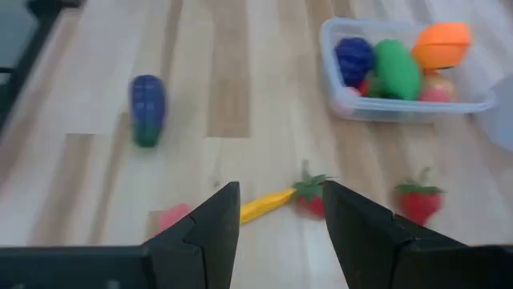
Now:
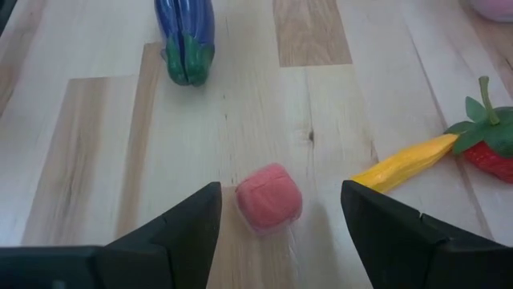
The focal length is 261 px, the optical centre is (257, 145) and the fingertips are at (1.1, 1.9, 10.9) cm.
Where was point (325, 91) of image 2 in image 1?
[231, 155]
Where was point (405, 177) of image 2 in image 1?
[262, 212]
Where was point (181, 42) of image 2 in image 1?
[143, 122]
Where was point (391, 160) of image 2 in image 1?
[255, 202]
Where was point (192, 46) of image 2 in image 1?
[150, 124]
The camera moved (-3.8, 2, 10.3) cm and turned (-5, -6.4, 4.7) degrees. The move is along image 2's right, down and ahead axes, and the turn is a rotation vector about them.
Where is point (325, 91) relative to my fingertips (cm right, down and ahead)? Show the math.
In image 1: (231, 155)
Lens distortion: small
Without the rotation = (231, 155) rotated by (5, 6.4, -4.7) degrees = (260, 133)
Parallax in x = 260 - 325 = -65 px
Pixels from centre = 260 - 257 = 3 px
Depth = (focal length * move right - pixels from centre * move ahead) / parallax = (261 * (-3.8) - 3 * 10.3) / (-65) = (-991.8 - 30.9) / (-65) = -1022.7 / (-65) = 15.7 cm
Right of the camera = (x - centre x) * depth / focal length = (325 - 257) * 15.7 / 261 = 4.1 cm
Down from the camera = (y - centre y) * depth / focal length = (91 - 145) * 15.7 / 261 = -3.2 cm
From the fingertips = (right, down, depth) - fingertips = (4.1, -3.2, 15.7) - (1.1, 1.9, 10.9) = (3.0, -5.1, 4.8) cm
If I closed now, would that point be between the fingertips? no
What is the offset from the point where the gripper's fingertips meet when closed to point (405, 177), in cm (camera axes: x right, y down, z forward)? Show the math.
In image 1: (262, 212)
Lens distortion: small
Without the rotation = (262, 212) rotated by (5, 6.4, -4.7) degrees = (295, 187)
Parallax in x = 295 - 405 = -110 px
Pixels from centre = 295 - 257 = 38 px
Depth = (focal length * move right - pixels from centre * move ahead) / parallax = (261 * (-3.8) - 38 * 10.3) / (-110) = (-991.8 - 391.4) / (-110) = -1383.2 / (-110) = 12.6 cm
Right of the camera = (x - centre x) * depth / focal length = (405 - 257) * 12.6 / 261 = 7.1 cm
Down from the camera = (y - centre y) * depth / focal length = (177 - 145) * 12.6 / 261 = 1.5 cm
From the fingertips = (right, down, depth) - fingertips = (7.1, 1.5, 12.6) - (1.1, 1.9, 10.9) = (6.0, -0.4, 1.7) cm
If I closed now, would that point be between the fingertips? no
